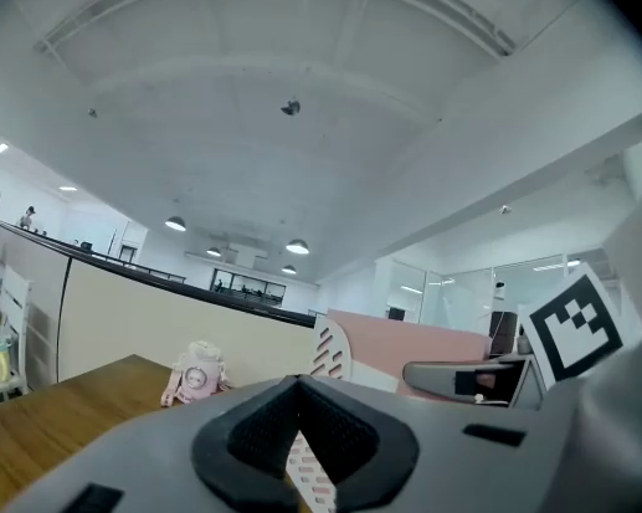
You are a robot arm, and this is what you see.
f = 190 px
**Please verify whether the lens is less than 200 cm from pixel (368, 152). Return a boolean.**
False

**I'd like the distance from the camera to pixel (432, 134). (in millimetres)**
2046 mm.

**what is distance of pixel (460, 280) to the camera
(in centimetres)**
333.8 cm.

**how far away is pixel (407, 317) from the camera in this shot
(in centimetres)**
357.3 cm.

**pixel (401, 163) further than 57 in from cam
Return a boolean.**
True

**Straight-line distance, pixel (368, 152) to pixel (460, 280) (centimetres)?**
290.2 cm.

